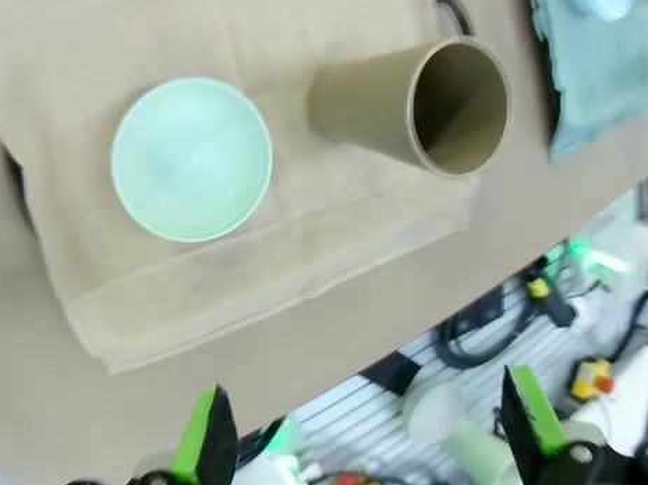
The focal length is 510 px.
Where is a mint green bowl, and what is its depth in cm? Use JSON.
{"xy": [190, 148], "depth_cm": 37.4}
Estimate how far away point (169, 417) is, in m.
0.44
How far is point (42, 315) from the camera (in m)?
0.36
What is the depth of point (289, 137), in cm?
43.1
